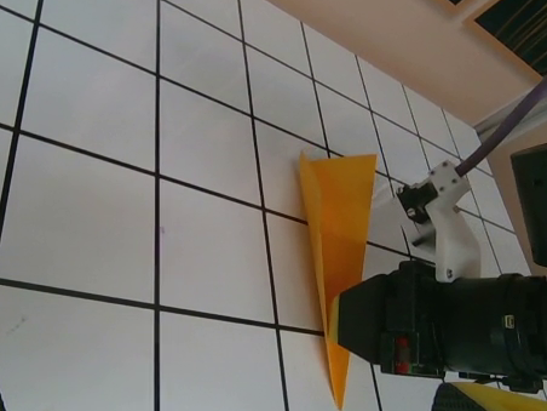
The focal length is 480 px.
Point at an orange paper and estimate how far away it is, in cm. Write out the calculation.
Pixel: (338, 184)
Endpoints: (334, 399), (338, 158)
Size in the image = sqrt((338 - 334)**2 + (399 - 158)**2) = 241 px
Physical size ~ 20.6 cm
Depth = focal length * physical size / size in the image = 480 * 20.6 / 241 = 41.0 cm
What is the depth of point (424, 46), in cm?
66.7
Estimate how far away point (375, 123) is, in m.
0.587
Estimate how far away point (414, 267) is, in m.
0.280
